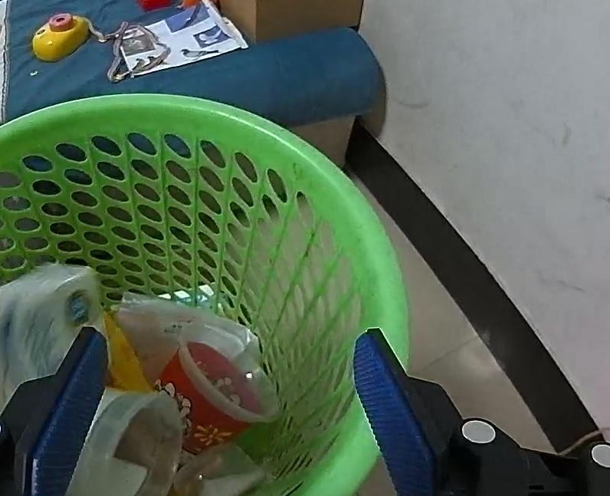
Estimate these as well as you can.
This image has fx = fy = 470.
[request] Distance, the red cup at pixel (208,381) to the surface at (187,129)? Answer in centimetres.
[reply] 16.1 cm
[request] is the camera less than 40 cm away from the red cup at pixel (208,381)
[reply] yes
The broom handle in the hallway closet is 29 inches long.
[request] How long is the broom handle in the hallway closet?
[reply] The broom handle is 29 inches long.
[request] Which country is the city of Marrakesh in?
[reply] Morocco
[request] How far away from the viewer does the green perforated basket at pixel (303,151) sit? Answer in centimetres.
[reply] 25.6 cm
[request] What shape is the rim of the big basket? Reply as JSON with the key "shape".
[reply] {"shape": "round"}
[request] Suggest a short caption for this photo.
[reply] Looking into a trash basket
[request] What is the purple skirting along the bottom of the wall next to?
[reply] The skirting is black, not purple; it's beside the tiled floor.
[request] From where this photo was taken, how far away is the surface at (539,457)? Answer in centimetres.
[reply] 7.8 cm
